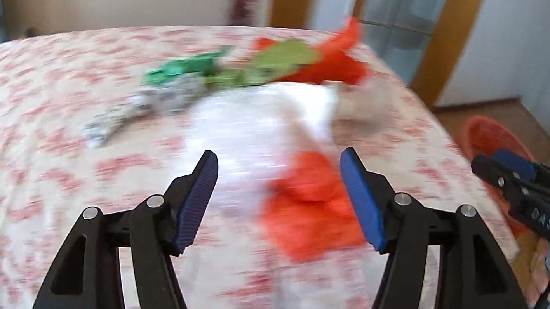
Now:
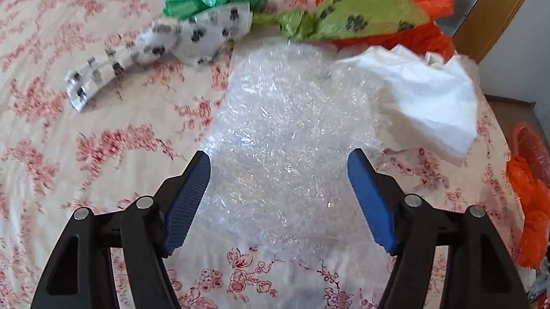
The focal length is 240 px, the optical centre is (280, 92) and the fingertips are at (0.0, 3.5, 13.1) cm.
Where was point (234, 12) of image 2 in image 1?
[192, 78]
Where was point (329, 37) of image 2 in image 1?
[255, 83]
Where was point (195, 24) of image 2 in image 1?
[168, 88]
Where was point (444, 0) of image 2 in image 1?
[350, 38]
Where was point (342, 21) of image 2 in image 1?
[259, 72]
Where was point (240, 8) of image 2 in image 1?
[196, 75]
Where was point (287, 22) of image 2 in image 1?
[227, 79]
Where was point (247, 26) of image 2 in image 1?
[203, 86]
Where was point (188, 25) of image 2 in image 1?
[163, 89]
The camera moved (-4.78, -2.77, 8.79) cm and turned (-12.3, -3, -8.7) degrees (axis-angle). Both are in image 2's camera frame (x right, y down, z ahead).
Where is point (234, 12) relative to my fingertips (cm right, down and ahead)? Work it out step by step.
Match in image 1: (192, 78)
Lens distortion: too large to triangulate
Depth ≈ 17.4 cm
Right of the camera ≈ -3.5 cm
Down from the camera ≈ -6.1 cm
From the fingertips = (right, down, depth) − fingertips = (-3.5, -6.1, 17.4) − (0.0, 3.5, 13.1) = (-3.5, -9.6, 4.3) cm
Is that point where the fingertips would close? no
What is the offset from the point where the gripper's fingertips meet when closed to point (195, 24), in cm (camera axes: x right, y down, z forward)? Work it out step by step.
Match in image 1: (168, 88)
Lens distortion: too large to triangulate
Depth ≈ 16.8 cm
Right of the camera ≈ -6.3 cm
Down from the camera ≈ -5.1 cm
From the fingertips = (right, down, depth) − fingertips = (-6.3, -5.1, 16.8) − (0.0, 3.5, 13.1) = (-6.3, -8.6, 3.7) cm
Is that point where the fingertips would close? no
